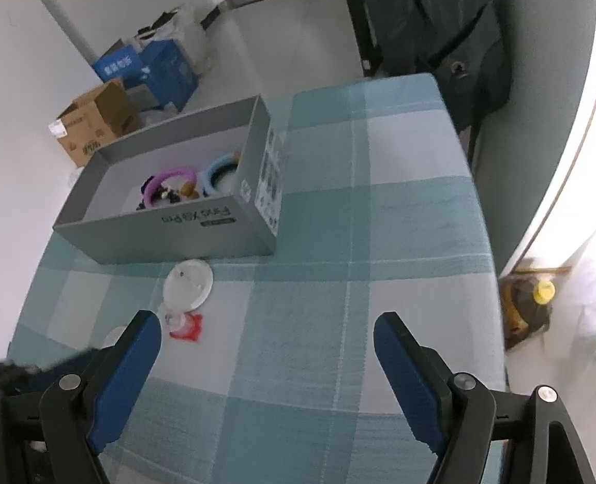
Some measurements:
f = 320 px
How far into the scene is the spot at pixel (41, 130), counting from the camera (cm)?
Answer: 79.7 cm
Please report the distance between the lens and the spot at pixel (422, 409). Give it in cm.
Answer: 7.3 cm
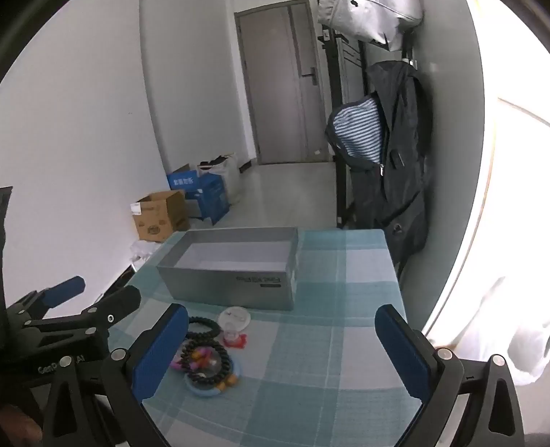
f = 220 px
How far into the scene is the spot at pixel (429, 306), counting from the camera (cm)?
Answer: 34.8 cm
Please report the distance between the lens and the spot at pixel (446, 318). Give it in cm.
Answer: 32.6 cm
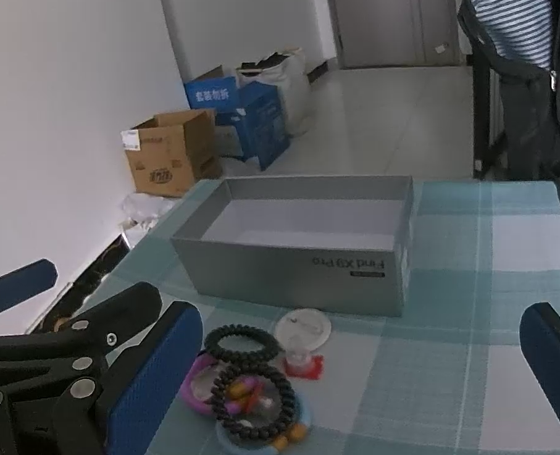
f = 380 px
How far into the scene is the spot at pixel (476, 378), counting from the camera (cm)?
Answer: 19.5 cm
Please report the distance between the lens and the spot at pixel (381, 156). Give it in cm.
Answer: 132.0 cm
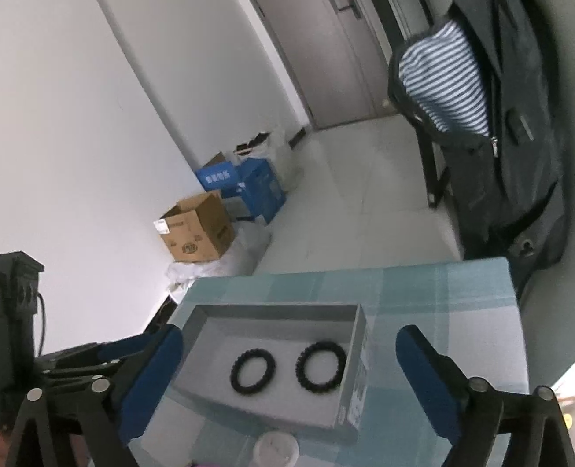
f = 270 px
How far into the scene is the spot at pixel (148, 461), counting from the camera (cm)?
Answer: 18.7 cm
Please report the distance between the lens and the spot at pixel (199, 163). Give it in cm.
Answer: 136.5 cm
